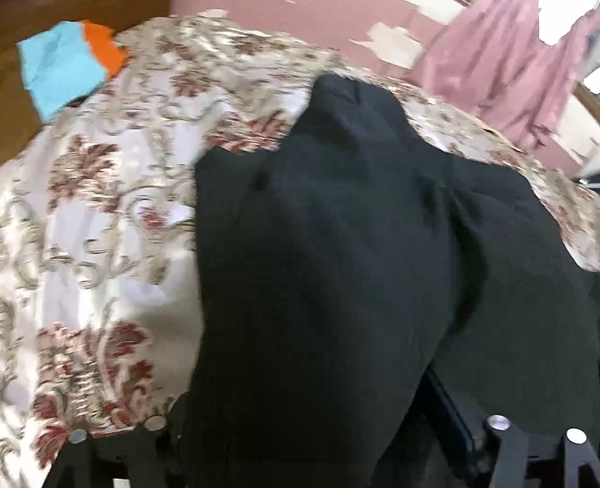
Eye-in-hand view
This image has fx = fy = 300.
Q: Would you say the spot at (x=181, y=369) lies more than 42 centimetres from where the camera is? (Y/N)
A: N
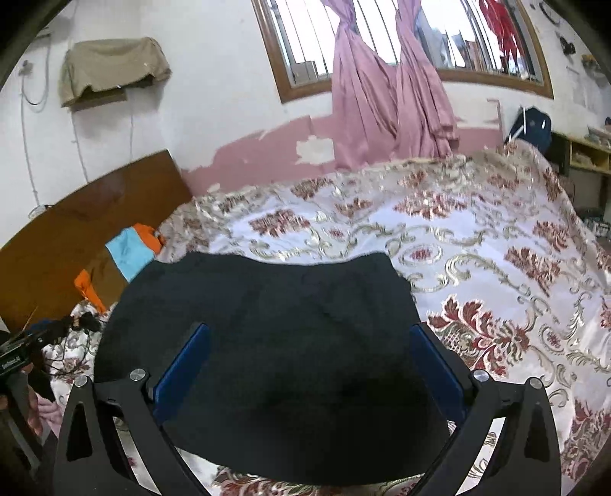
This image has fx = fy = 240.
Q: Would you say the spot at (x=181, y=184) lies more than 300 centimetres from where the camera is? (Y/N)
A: N
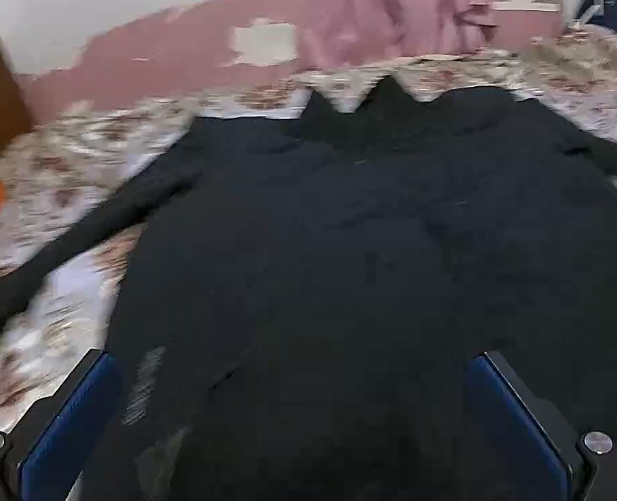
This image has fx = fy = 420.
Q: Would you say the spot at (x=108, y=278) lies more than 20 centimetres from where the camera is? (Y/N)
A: Y
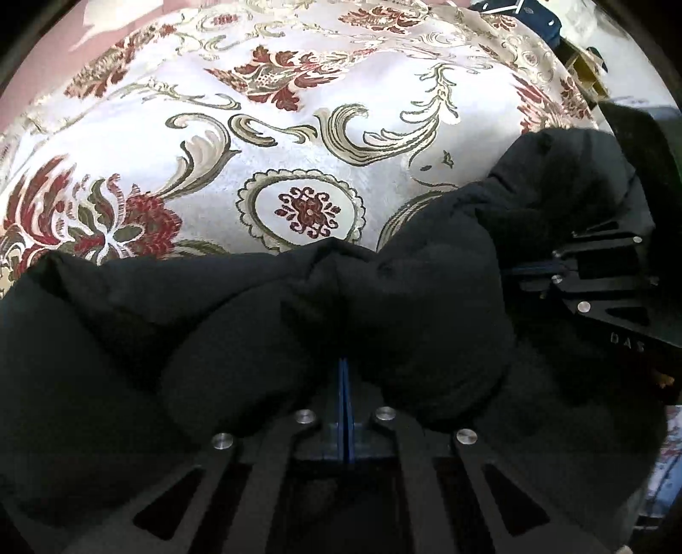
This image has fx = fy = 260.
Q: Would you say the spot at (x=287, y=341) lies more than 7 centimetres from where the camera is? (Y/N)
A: Y
